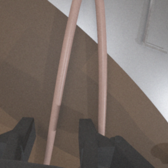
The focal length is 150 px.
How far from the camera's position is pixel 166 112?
11.2cm

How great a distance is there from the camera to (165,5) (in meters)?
0.084

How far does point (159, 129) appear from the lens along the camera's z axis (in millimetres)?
117

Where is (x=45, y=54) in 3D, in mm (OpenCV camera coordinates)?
(-23, -18, 86)

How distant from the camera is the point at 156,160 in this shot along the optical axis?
132 mm

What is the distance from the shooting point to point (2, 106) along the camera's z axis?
0.308 feet

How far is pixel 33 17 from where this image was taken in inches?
3.09

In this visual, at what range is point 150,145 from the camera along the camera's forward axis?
0.122 metres

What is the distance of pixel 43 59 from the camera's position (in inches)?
3.44

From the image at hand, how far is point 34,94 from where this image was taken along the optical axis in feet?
0.308
